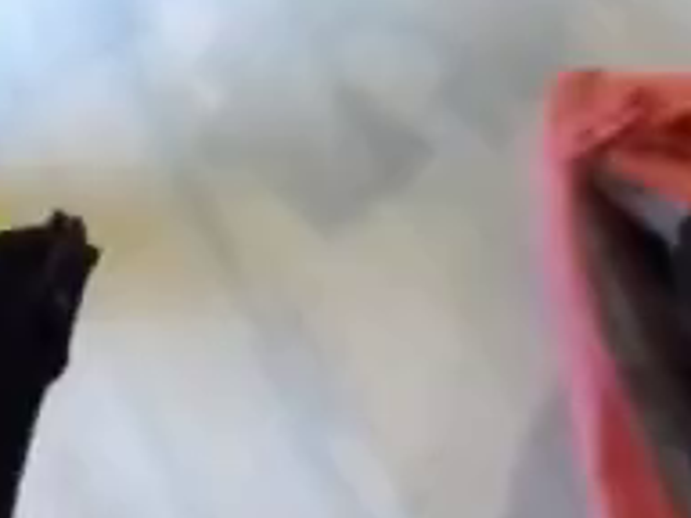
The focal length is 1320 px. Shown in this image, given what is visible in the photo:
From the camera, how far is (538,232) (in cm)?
39.7

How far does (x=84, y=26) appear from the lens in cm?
48.7

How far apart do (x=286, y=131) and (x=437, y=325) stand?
8.7 cm

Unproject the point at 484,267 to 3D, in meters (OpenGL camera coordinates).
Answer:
(0.042, -0.002, -0.403)

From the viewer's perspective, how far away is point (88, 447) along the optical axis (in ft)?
1.51

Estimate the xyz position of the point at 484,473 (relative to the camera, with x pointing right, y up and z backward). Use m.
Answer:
(0.041, -0.063, -0.395)

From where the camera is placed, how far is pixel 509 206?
40.2cm

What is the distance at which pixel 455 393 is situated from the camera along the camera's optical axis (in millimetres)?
401

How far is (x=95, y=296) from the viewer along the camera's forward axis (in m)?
0.47

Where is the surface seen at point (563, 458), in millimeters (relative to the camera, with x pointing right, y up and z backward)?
(63, -57, -384)

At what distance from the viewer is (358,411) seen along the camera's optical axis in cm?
41.6

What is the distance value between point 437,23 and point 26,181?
16.8 cm

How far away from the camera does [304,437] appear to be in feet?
1.39

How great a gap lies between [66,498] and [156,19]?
0.17 m

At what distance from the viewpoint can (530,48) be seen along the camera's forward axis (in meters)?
0.41
